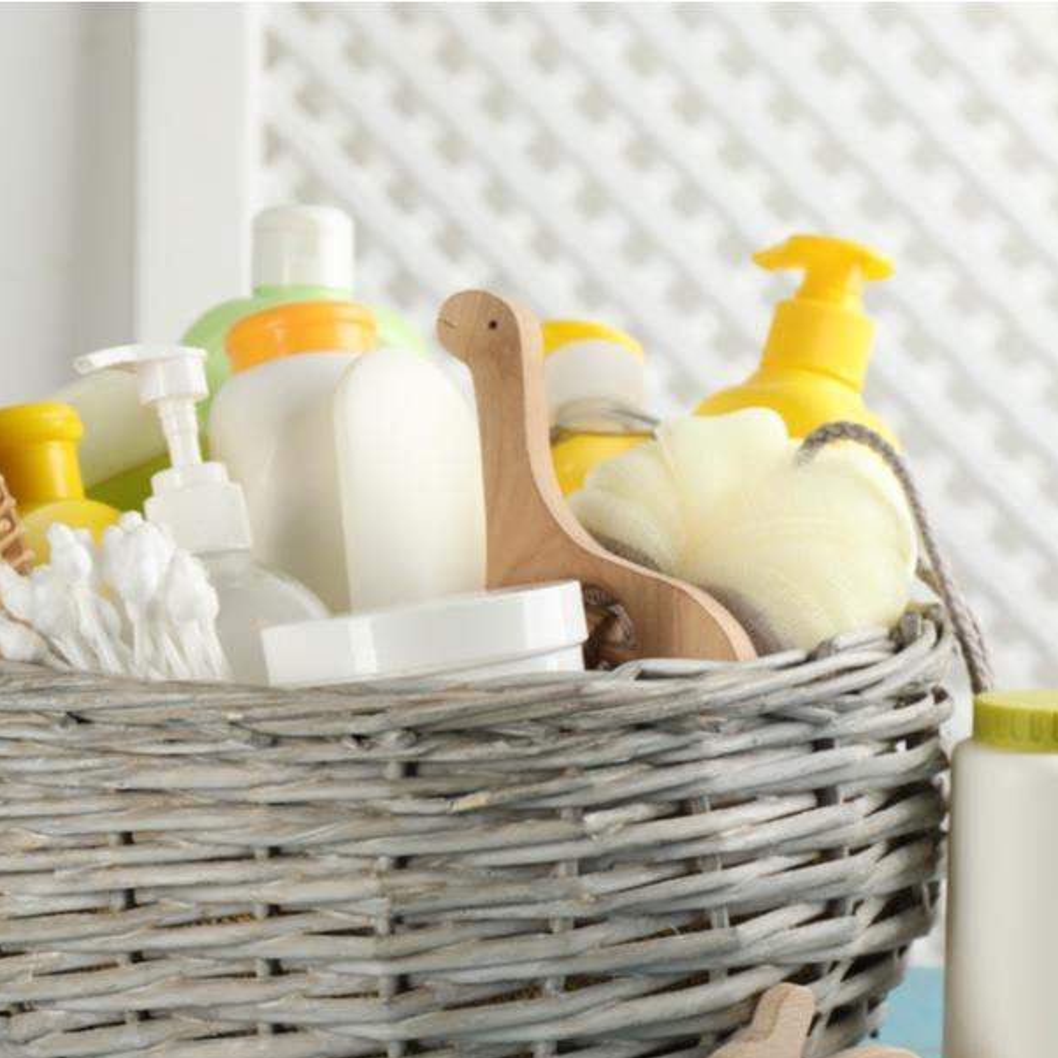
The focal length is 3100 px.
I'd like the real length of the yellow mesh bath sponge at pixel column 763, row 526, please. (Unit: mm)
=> 108 millimeters
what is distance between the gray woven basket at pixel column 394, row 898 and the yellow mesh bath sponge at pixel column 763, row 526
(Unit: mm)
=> 181 millimeters
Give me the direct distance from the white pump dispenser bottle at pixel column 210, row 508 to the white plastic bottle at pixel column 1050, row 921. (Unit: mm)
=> 297 millimeters
